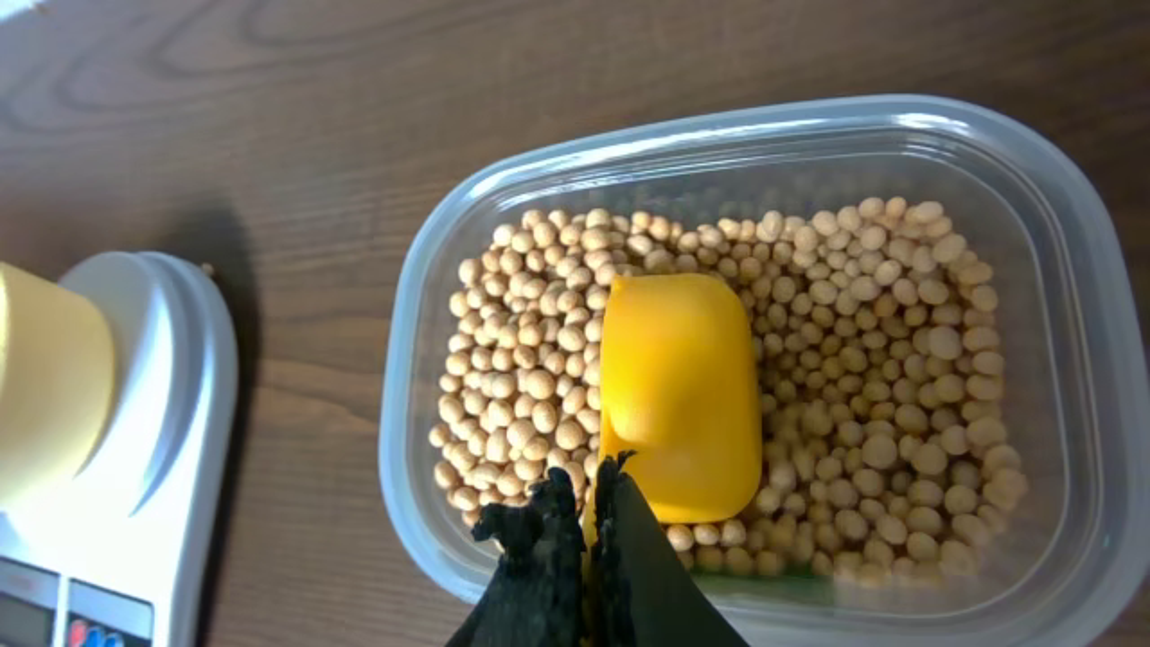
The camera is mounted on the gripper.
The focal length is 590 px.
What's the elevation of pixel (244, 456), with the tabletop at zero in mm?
0
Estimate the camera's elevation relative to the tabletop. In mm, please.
200
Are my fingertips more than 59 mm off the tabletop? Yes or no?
yes
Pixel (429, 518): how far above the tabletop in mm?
70
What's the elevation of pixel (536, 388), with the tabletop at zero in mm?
58
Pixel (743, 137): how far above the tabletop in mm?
74
